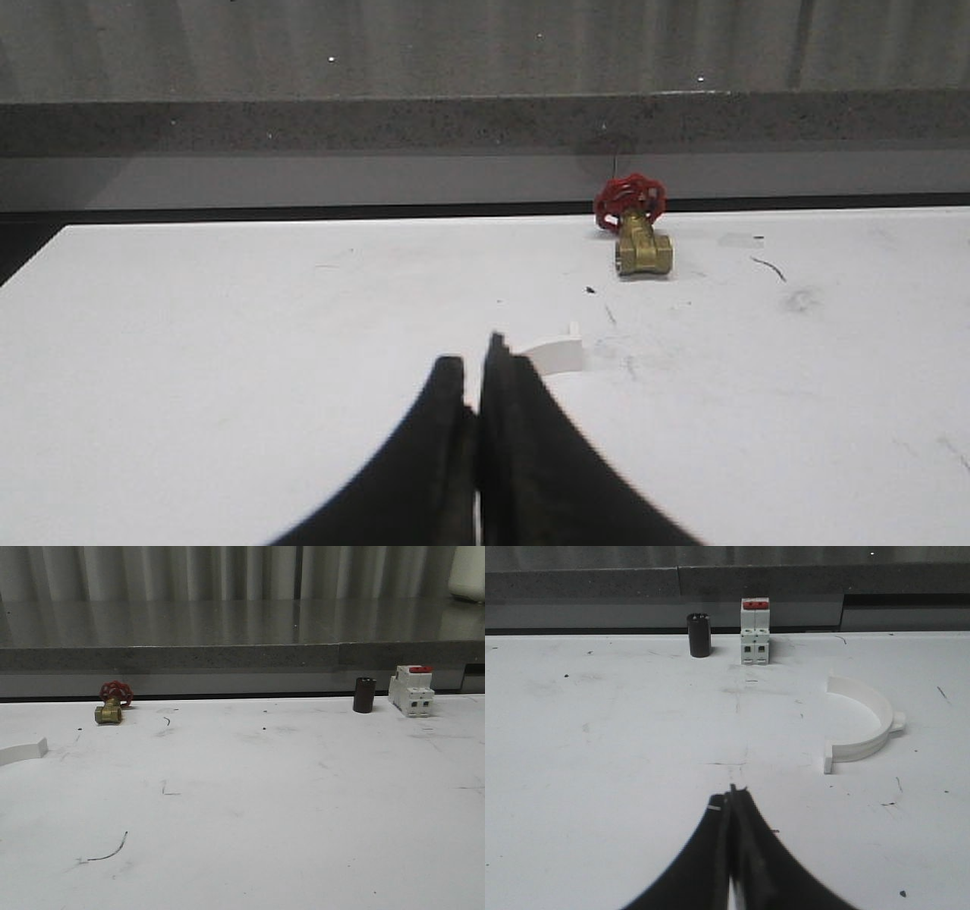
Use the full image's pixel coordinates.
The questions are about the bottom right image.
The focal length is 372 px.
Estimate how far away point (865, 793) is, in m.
0.302
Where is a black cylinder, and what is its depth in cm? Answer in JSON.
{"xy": [699, 634], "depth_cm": 47.9}
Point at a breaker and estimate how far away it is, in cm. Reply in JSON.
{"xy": [755, 631], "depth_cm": 45.5}
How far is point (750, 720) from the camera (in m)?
0.386
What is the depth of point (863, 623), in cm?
53.9
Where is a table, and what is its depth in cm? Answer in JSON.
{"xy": [621, 742], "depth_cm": 36.4}
